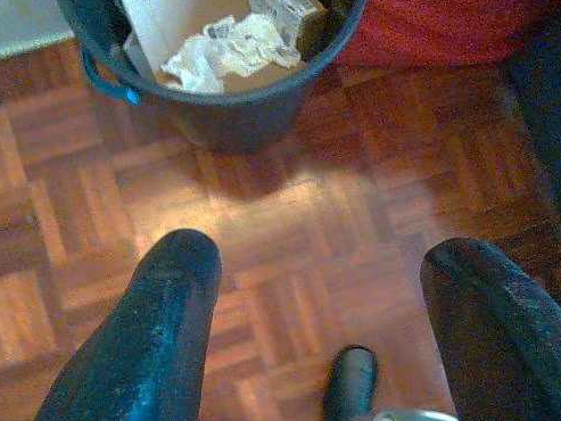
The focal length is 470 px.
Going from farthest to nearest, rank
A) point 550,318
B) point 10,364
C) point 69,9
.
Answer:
point 10,364
point 69,9
point 550,318

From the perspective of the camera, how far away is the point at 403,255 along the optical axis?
67.2 cm

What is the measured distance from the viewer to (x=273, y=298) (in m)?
0.65

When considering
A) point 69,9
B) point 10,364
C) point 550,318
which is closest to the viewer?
point 550,318

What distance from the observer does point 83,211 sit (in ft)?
2.15

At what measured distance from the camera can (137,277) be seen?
78 millimetres

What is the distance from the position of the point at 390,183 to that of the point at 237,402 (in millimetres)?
384

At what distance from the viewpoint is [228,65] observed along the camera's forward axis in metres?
0.55

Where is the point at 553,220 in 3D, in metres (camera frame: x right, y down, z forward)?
(0.414, 0.015, 0.687)

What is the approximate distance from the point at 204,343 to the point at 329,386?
0.58 m

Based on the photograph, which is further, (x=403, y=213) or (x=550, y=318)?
(x=403, y=213)

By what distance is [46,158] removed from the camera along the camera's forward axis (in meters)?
0.66

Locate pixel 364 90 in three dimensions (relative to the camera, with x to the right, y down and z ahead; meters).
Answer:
(0.126, -0.180, 0.699)

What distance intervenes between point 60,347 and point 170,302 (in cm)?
64.7

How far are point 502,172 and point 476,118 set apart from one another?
9.1cm

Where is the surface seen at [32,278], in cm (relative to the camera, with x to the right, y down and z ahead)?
(-34.5, 9.5, 64.1)

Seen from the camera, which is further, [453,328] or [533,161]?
[533,161]

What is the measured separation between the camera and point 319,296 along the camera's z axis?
655 millimetres

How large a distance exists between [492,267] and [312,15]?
0.51 meters

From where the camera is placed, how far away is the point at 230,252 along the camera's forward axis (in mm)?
656

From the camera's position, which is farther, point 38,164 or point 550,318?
point 38,164

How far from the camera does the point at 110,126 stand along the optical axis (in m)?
0.68

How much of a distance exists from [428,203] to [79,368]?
0.67m
